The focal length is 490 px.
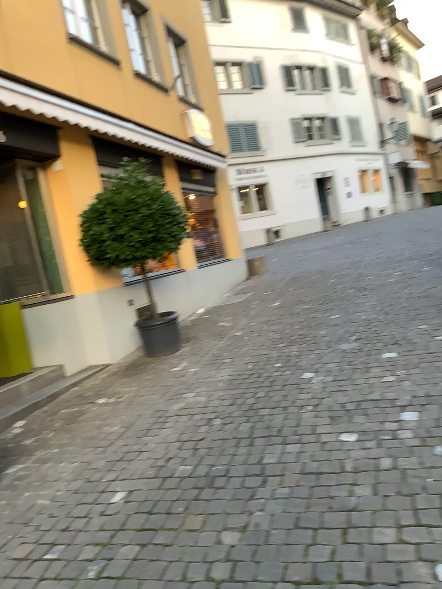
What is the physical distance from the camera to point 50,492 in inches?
117

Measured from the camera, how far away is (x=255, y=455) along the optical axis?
2895 mm

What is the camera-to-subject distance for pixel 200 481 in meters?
2.73

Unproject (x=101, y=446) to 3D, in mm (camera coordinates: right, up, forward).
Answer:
(-844, -1126, 3500)

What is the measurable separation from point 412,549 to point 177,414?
2.22 metres

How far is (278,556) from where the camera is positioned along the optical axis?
6.62 ft

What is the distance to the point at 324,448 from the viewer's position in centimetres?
281

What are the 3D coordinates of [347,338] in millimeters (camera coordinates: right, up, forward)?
(1276, -502, 4918)

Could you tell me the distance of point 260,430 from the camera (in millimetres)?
3234

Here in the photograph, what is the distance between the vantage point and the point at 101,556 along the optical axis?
2.25 m

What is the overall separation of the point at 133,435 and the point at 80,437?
456 millimetres

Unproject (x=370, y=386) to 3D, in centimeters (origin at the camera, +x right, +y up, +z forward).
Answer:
(109, -72, 357)

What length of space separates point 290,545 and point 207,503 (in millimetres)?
557

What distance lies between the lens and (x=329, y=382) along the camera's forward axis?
385cm

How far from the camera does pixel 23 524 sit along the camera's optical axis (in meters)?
2.68
